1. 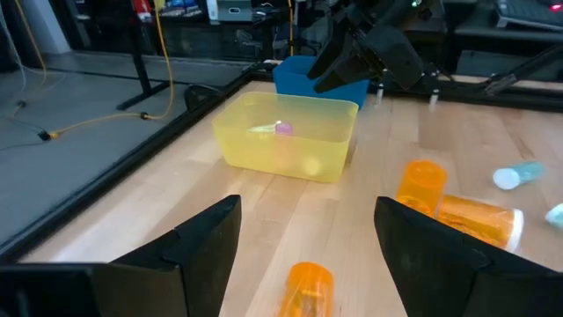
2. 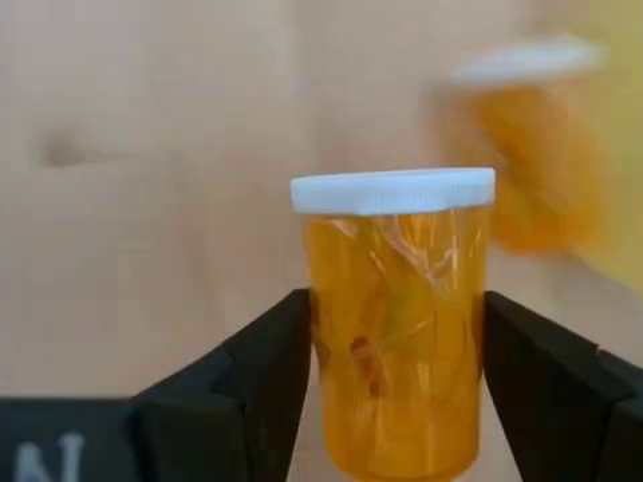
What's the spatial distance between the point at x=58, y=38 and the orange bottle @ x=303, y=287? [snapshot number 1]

Roughly 525 centimetres

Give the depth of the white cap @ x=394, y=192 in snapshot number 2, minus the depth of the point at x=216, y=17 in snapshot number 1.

-189 centimetres

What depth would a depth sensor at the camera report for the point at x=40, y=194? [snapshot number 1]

Roughly 169 centimetres

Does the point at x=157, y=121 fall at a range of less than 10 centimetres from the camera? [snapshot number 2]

Nope

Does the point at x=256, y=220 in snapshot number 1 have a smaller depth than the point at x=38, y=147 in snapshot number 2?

Nope

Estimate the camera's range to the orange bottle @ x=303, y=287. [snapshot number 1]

Roughly 23 centimetres

